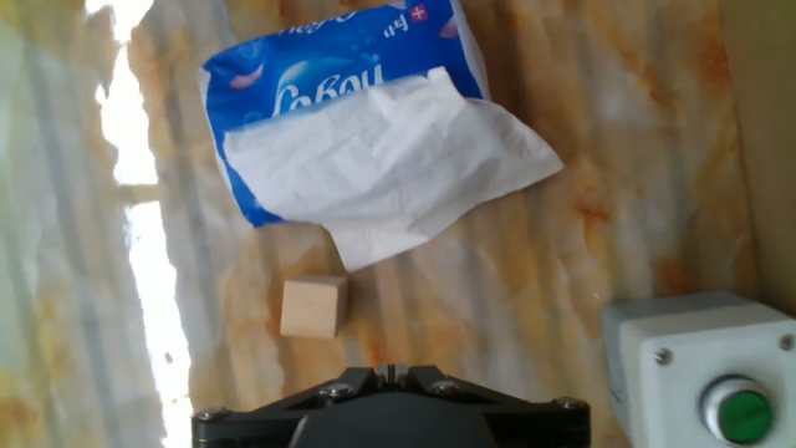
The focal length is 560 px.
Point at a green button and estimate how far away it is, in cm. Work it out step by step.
Pixel: (744, 410)
Endpoints: (719, 417), (772, 417)
Size in pixels = 772 - 719 = 53 px
Actual size: about 2.2 cm
Distance from the camera = focal length * actual size / size in pixels = 560 * 2.2 / 53 = 23.2 cm
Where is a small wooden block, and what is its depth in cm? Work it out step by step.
Pixel: (316, 293)
Endpoints: (282, 303), (346, 308)
Size in pixels = sqrt((346 - 282)^2 + (308 - 303)^2) = 64 px
Actual size: about 3.6 cm
Distance from the camera = focal length * actual size / size in pixels = 560 * 3.6 / 64 = 31.5 cm
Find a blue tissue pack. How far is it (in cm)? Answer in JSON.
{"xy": [327, 57], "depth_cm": 27.9}
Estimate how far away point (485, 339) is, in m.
0.331
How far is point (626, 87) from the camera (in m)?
0.313
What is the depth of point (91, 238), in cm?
34.7
